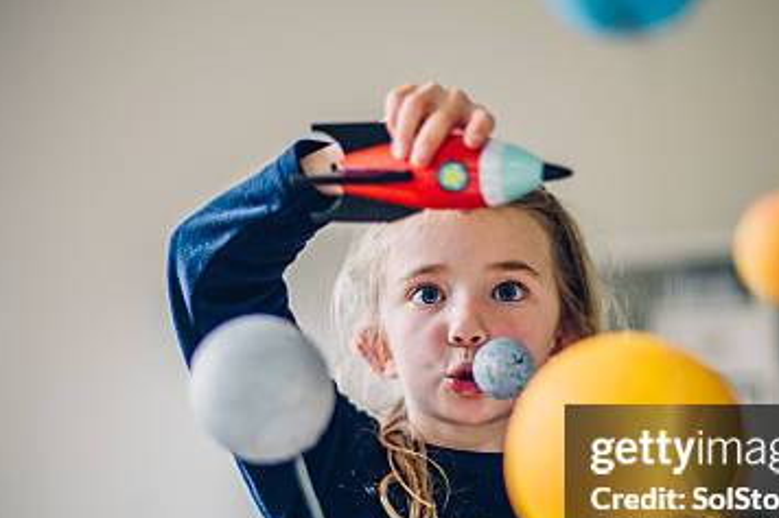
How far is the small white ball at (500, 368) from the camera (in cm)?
67.8
